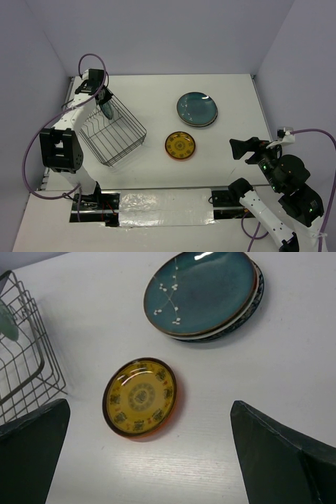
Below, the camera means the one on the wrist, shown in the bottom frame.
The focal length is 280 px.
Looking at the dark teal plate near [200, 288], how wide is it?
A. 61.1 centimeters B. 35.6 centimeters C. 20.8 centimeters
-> C
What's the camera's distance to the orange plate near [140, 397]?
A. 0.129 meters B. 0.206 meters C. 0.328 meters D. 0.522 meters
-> D
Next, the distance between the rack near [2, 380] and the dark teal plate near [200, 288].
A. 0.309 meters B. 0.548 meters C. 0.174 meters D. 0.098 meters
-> B
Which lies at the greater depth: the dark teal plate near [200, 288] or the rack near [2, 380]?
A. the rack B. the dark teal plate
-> A
